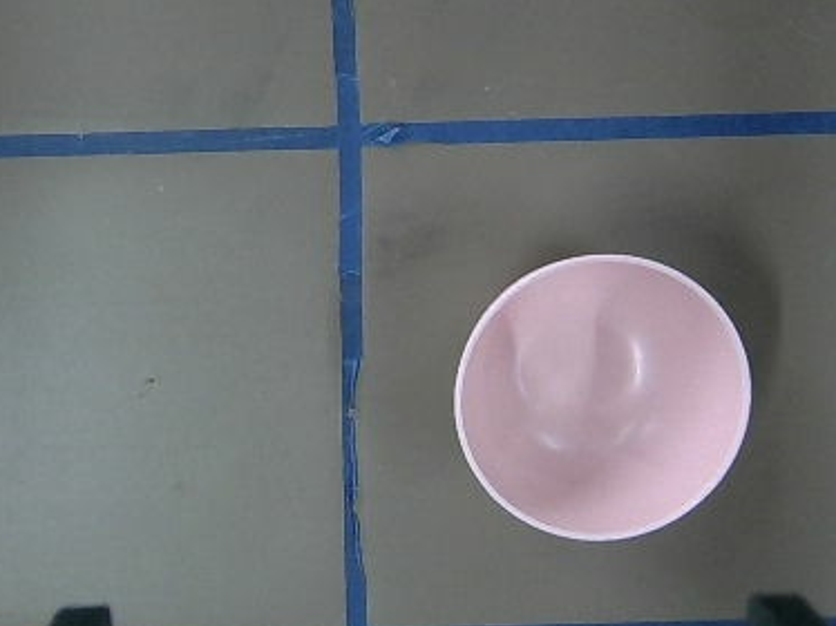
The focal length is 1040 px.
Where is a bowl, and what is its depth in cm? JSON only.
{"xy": [602, 376], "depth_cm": 47.0}
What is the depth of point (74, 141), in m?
0.456
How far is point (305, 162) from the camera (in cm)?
45.7
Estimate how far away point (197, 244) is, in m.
0.463
